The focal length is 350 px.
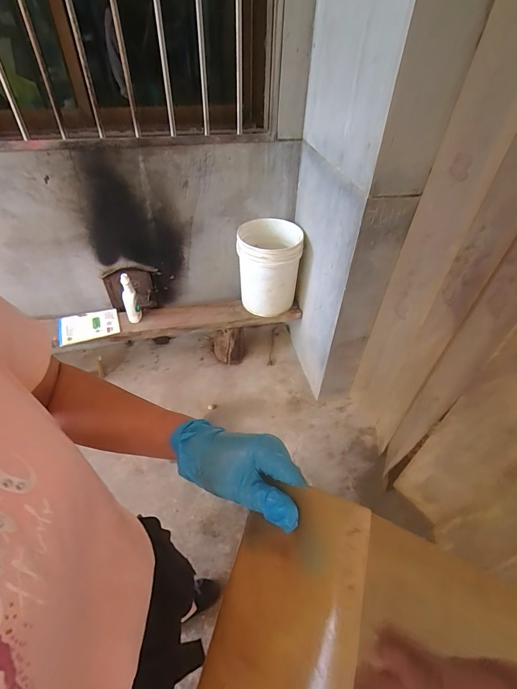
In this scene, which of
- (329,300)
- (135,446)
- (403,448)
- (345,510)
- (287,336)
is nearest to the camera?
(345,510)

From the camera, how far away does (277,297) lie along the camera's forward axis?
1643mm

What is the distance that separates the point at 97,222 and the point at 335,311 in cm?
113.6

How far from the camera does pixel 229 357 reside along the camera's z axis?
1.980m

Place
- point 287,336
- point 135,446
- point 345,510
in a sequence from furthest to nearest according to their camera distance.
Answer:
point 287,336 → point 135,446 → point 345,510

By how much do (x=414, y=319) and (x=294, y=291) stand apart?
2.075ft

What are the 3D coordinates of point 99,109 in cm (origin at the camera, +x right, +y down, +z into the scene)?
(-62.5, -92.7, 136.3)

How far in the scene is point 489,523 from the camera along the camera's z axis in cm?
98.8

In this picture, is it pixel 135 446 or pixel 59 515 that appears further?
pixel 135 446

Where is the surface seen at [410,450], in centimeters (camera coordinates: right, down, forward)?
(54.4, 38.0, 123.7)

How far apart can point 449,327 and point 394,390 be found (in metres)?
0.476

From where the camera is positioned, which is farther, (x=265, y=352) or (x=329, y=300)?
(x=265, y=352)

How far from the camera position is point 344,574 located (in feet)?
0.749

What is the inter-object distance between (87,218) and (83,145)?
11.95 inches

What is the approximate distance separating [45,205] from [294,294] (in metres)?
1.129

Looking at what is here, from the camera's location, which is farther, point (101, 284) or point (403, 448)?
point (101, 284)

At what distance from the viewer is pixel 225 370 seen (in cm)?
194.9

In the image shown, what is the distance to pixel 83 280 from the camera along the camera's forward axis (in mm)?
1723

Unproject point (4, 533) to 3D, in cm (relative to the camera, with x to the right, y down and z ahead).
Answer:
(-15.2, 11.3, 20.7)

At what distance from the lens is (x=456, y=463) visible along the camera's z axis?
1.085 meters

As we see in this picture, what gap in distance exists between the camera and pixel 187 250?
5.599 ft

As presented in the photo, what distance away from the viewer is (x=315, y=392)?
177.2 centimetres

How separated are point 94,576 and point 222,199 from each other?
1.710m
